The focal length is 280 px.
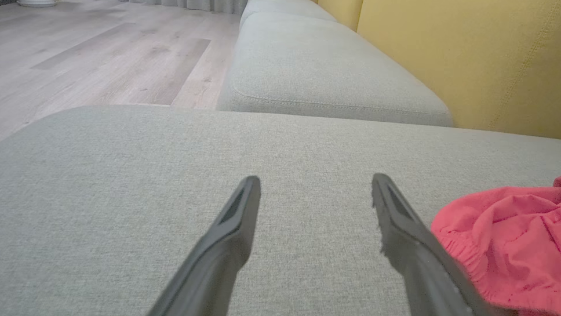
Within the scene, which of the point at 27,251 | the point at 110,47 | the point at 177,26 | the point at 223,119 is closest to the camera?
the point at 27,251

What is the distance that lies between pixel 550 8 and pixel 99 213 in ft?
2.63

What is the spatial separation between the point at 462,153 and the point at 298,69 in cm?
42.5

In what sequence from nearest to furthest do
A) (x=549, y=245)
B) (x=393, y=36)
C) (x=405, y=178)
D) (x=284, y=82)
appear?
(x=549, y=245), (x=405, y=178), (x=284, y=82), (x=393, y=36)

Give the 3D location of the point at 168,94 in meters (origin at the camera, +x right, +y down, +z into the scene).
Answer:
(-0.512, -0.292, 1.364)

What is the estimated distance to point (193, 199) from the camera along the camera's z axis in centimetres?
26.2

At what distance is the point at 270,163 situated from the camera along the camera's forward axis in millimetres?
316

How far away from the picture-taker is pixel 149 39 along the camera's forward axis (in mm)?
2127

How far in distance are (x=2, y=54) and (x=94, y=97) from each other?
31.77 inches

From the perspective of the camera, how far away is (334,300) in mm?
192

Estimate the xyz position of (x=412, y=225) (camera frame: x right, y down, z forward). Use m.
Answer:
(0.037, 0.019, 0.075)

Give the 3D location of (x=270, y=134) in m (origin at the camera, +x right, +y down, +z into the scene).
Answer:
(-0.012, -0.032, 0.379)

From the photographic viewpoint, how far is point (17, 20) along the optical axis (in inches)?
86.79

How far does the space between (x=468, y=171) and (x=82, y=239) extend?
0.40m

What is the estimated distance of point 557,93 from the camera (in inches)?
21.33

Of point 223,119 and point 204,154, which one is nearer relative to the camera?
point 204,154

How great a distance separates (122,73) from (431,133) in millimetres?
1563

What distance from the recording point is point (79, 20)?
2370 millimetres

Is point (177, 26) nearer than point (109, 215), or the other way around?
point (109, 215)

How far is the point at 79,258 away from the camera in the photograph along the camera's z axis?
0.692 ft

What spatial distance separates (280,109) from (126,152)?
1.087 feet

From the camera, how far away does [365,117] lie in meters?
0.62
